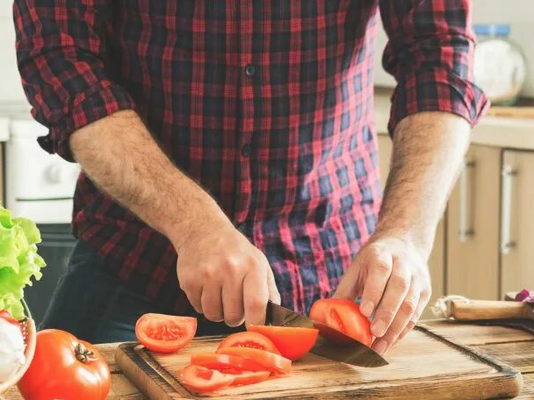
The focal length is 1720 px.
distance from camera to the red tomato at (65, 372) (meters)	1.6
